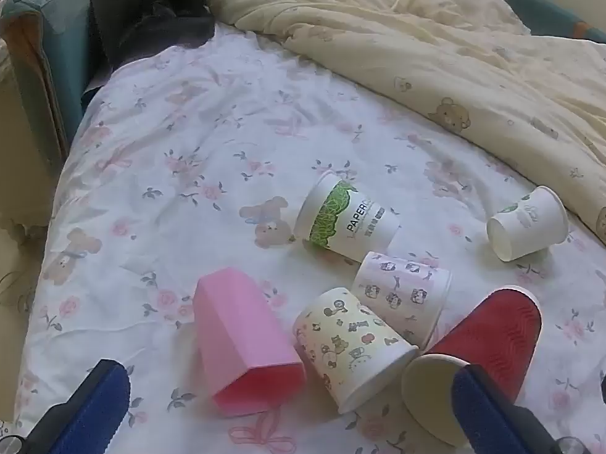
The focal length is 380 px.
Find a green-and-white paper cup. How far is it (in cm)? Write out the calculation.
Pixel: (346, 219)
Edges: (305, 200), (390, 243)
Span in pixels = √((390 − 305)² + (243 − 200)²) = 95 px
Real span ≈ 8.2 cm
Depth = focal length × real span ÷ span in pixels = 380 × 8.2 ÷ 95 = 32.8 cm
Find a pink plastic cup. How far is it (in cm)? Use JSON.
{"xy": [241, 348], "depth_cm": 22.6}
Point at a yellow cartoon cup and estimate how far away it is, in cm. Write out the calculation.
Pixel: (349, 348)
Edges: (314, 367), (384, 322)
Span in pixels = √((384 − 314)² + (367 − 322)²) = 83 px
Real span ≈ 5.6 cm
Depth = focal length × real span ÷ span in pixels = 380 × 5.6 ÷ 83 = 25.6 cm
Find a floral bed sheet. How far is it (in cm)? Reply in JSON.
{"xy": [226, 151], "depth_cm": 44.4}
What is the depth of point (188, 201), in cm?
38.3
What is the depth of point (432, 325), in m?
0.26
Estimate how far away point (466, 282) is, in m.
0.36
